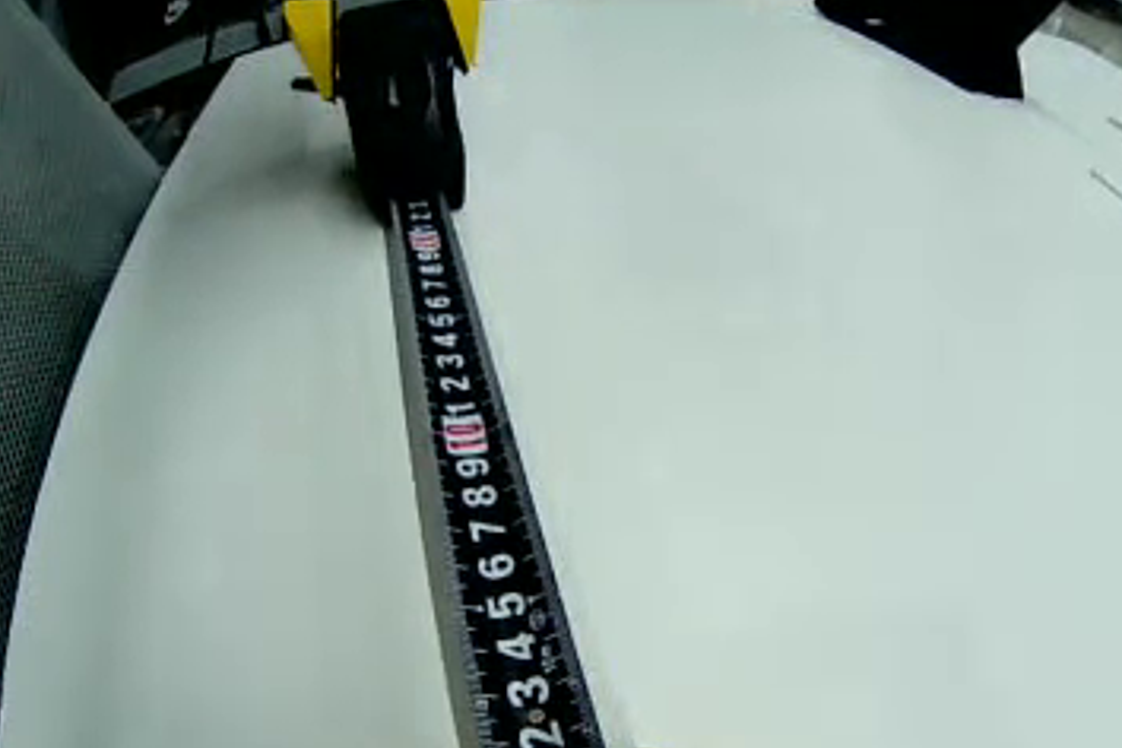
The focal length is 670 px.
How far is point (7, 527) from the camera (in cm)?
19.1
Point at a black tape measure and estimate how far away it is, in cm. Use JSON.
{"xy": [505, 635], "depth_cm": 13.8}
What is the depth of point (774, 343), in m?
0.205
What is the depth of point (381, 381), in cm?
20.2
